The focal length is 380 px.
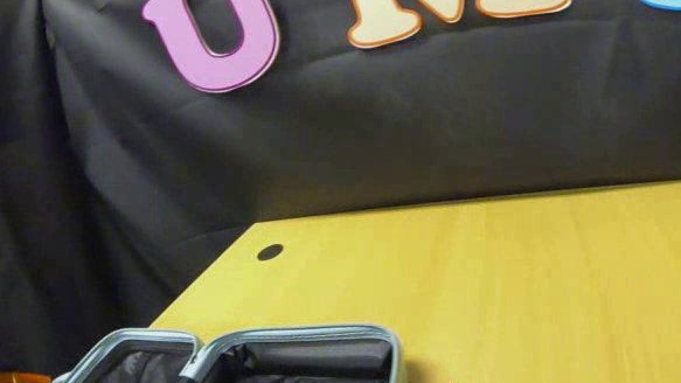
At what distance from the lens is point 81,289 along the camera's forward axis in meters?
0.73

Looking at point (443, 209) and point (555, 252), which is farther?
point (443, 209)

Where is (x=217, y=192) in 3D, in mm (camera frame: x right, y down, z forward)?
(-258, -4, 761)

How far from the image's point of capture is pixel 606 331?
0.29m

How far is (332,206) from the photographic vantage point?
2.339ft

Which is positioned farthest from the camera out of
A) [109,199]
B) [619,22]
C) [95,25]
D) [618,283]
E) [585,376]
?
[109,199]

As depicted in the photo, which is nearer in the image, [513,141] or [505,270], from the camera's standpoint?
[505,270]

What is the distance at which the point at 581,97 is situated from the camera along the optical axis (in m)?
0.51

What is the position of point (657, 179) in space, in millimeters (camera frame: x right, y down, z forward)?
(579, -53, 511)

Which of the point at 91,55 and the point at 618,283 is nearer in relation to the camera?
the point at 618,283

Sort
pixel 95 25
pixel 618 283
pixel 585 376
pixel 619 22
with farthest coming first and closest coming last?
pixel 95 25, pixel 619 22, pixel 618 283, pixel 585 376

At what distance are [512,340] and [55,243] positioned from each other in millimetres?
935

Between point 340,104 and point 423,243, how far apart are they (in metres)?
0.30

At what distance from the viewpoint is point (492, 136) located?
22.93 inches

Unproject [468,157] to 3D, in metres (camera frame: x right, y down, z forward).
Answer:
(0.216, -0.071, 0.608)

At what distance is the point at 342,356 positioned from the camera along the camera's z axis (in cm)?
32.2

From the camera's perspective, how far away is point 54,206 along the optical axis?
70.8 centimetres

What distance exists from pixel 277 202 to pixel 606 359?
2.076 ft

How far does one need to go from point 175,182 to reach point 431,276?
594mm

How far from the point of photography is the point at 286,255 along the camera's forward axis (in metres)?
0.65

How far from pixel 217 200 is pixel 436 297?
0.52 m

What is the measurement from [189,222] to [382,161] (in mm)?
474

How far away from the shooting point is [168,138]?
0.73 m
